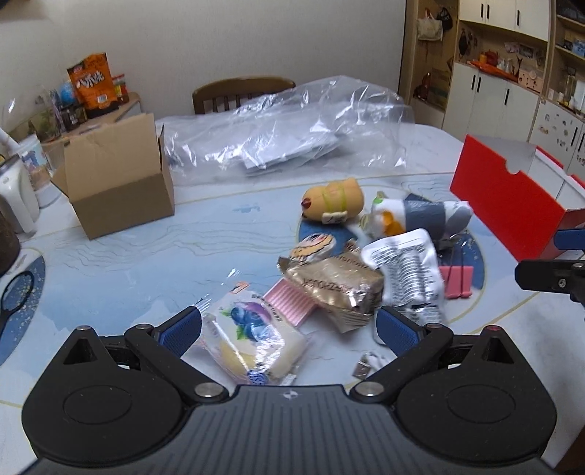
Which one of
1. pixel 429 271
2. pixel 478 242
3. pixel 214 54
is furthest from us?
pixel 214 54

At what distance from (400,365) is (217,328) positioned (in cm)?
14.6

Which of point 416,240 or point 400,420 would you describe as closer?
point 400,420

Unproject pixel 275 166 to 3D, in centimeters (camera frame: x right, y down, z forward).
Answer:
(-2.3, -11.9, 41.3)

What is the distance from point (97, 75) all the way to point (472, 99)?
8.760 ft

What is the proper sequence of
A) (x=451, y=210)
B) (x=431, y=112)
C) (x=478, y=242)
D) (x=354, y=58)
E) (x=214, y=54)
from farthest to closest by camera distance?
(x=431, y=112) → (x=354, y=58) → (x=214, y=54) → (x=478, y=242) → (x=451, y=210)

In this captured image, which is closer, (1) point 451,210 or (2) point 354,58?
(1) point 451,210

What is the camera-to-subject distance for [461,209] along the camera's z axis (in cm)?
24.7

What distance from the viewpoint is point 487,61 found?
1.587m

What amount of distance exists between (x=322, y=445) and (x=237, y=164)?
404 mm

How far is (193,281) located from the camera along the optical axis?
271 mm

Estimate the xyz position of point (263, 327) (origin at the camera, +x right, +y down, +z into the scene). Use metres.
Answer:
(-0.019, 0.060, 0.190)

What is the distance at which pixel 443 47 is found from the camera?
2.016 meters

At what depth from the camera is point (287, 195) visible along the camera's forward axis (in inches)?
15.23

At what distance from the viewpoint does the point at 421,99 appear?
248.6cm

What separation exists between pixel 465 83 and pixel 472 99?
167 mm

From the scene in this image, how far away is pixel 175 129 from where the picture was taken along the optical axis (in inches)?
15.83

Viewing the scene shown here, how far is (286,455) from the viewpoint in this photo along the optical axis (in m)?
0.040

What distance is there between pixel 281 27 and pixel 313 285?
1.196 meters

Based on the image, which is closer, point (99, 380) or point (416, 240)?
point (99, 380)

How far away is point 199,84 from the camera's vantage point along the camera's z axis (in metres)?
1.013

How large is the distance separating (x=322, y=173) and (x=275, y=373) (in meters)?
0.337

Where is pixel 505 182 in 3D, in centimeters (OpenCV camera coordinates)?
(30.4, -8.5, 28.9)
